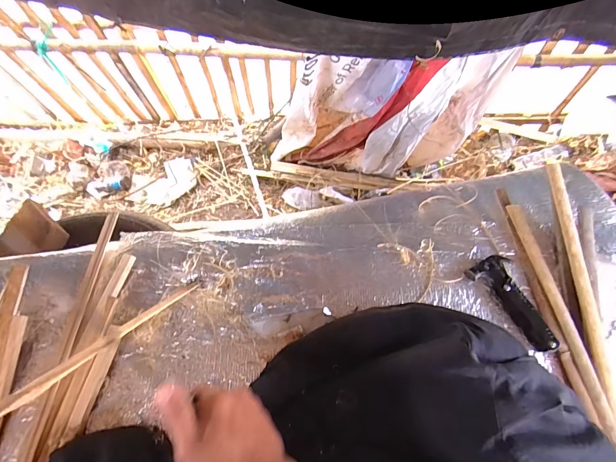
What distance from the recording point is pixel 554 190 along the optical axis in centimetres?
60.5

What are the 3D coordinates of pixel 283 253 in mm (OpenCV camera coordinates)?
(-40, 37, 580)

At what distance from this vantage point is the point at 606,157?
131.2cm

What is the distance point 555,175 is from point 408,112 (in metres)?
0.483

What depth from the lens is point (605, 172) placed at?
1.286 meters

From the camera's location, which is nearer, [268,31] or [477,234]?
[477,234]

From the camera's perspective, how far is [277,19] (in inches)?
29.18

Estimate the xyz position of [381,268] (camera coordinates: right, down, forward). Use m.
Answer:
(0.122, 0.062, 0.573)

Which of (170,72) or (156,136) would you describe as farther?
(156,136)

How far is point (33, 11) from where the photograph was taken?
1.021 meters

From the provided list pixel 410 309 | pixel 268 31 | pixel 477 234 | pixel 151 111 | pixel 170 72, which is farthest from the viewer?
pixel 151 111

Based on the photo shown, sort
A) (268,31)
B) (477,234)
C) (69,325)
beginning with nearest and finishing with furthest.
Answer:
(69,325), (477,234), (268,31)

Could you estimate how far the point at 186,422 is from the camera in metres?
0.322

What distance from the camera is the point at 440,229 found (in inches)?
24.15

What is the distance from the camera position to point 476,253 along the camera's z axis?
59.1 cm

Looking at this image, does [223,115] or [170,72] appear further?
[223,115]

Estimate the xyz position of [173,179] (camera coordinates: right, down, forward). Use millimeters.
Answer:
(-540, -206, 1388)

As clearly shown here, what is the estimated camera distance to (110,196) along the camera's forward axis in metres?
1.362

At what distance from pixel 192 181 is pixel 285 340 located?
102.0 cm

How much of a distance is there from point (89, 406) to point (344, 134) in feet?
3.297

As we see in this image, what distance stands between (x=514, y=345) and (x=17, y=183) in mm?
1838

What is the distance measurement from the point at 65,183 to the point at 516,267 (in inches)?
61.65

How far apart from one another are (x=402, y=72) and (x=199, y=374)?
81.9 centimetres
